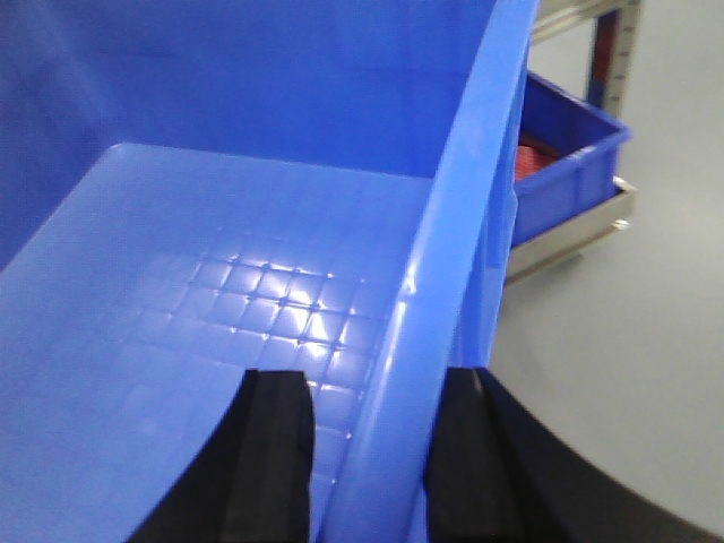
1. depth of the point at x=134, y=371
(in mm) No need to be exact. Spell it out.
Three hundred three millimetres
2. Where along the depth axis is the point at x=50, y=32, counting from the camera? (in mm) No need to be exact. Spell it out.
Three hundred forty-five millimetres
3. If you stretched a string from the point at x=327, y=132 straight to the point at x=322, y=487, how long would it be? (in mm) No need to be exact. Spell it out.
Two hundred sixteen millimetres
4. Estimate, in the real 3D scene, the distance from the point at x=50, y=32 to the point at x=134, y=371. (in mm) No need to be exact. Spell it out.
Two hundred fifteen millimetres
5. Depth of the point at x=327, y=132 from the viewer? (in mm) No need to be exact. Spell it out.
Three hundred forty-two millimetres
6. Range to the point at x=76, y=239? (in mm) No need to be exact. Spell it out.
Three hundred seventy-four millimetres
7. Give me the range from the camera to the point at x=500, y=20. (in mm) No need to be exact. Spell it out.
One hundred seventy-seven millimetres
